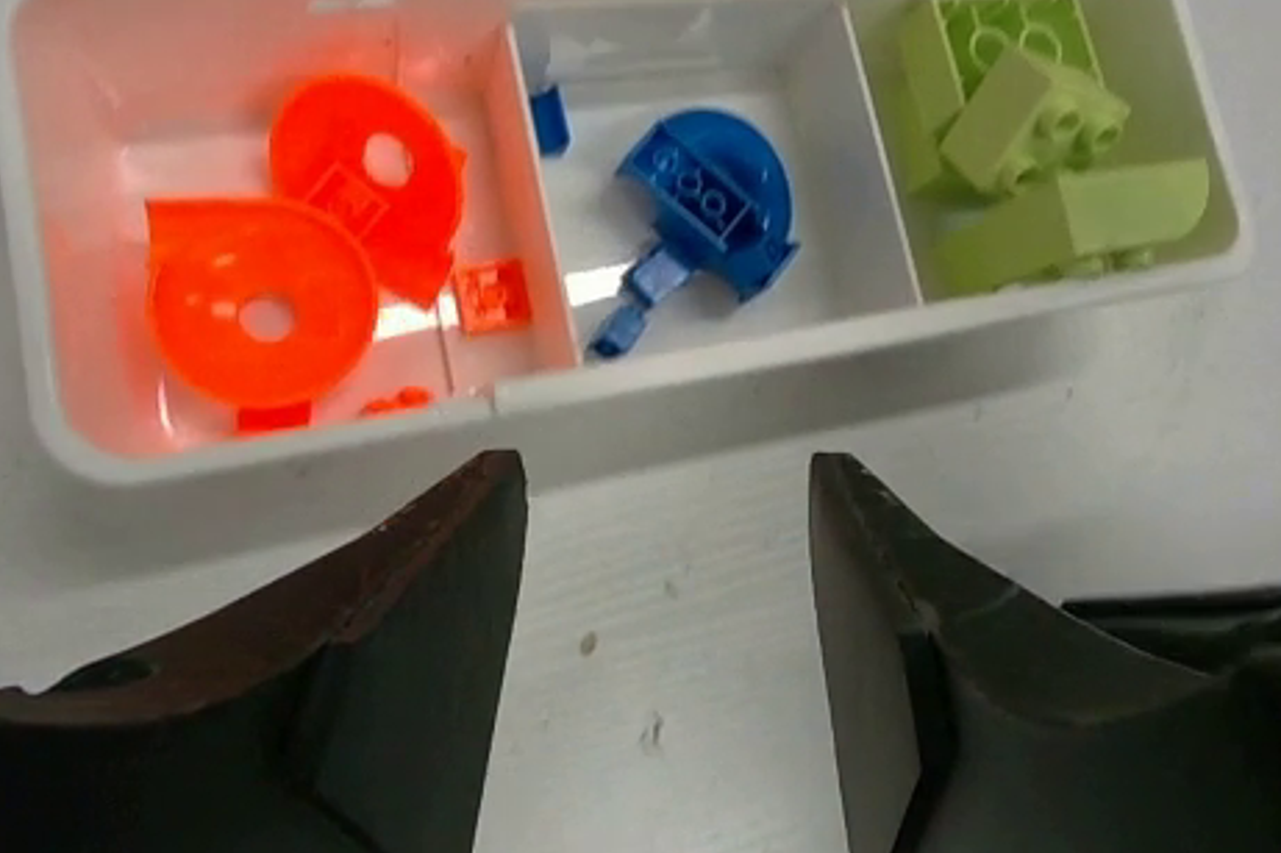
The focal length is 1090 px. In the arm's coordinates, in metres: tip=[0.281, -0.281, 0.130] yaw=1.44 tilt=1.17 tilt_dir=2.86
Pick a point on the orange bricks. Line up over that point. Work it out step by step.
Orange bricks: pixel (259, 309)
Spot straight below the gripper: (533, 549)
Gap right in the picture: about -0.066 m
Gap up in the picture: about 0.051 m
Picture right, in the arm's axes = (cos(yaw), sin(yaw)) = (cos(1.44), sin(1.44)) = (0.130, 0.991)
Picture up, in the arm's axes = (-sin(yaw), cos(yaw)) = (-0.991, 0.130)
Move = gap right * picture right + gap up * picture up = -0.066 * (0.130, 0.991) + 0.051 * (-0.991, 0.130) = (-0.059, -0.059) m
Goal = tip + move = (0.281, -0.281) + (-0.059, -0.059) = (0.222, -0.340) m
Length of the move = sqrt((-0.059)^2 + (-0.059)^2) = 0.083 m
Lined up already (within 0.02 m)? 0.083 >= 0.02, so no
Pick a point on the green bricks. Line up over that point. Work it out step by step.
Green bricks: pixel (1023, 123)
Spot straight below the gripper: (533, 549)
Gap right in the picture: about 0.100 m
Gap up in the picture: about 0.096 m
Picture right, in the arm's axes = (cos(yaw), sin(yaw)) = (cos(1.44), sin(1.44)) = (0.130, 0.991)
Picture up, in the arm's axes = (-sin(yaw), cos(yaw)) = (-0.991, 0.130)
Move = gap right * picture right + gap up * picture up = 0.100 * (0.130, 0.991) + 0.096 * (-0.991, 0.130) = (-0.082, 0.112) m
Goal = tip + move = (0.281, -0.281) + (-0.082, 0.112) = (0.199, -0.169) m
Length of the move = sqrt((-0.082)^2 + 0.112^2) = 0.139 m
Lined up already (within 0.02 m)? 0.139 >= 0.02, so no
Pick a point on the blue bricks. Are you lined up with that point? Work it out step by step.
Blue bricks: pixel (712, 187)
Spot straight below the gripper: (533, 549)
Gap right in the picture: about 0.038 m
Gap up in the picture: about 0.090 m
Picture right, in the arm's axes = (cos(yaw), sin(yaw)) = (cos(1.44), sin(1.44)) = (0.130, 0.991)
Picture up, in the arm's axes = (-sin(yaw), cos(yaw)) = (-0.991, 0.130)
Move = gap right * picture right + gap up * picture up = 0.038 * (0.130, 0.991) + 0.090 * (-0.991, 0.130) = (-0.084, 0.049) m
Goal = tip + move = (0.281, -0.281) + (-0.084, 0.049) = (0.197, -0.232) m
Length of the move = sqrt((-0.084)^2 + 0.049^2) = 0.097 m
Lined up (within 0.02 m)? 0.097 >= 0.02, so no
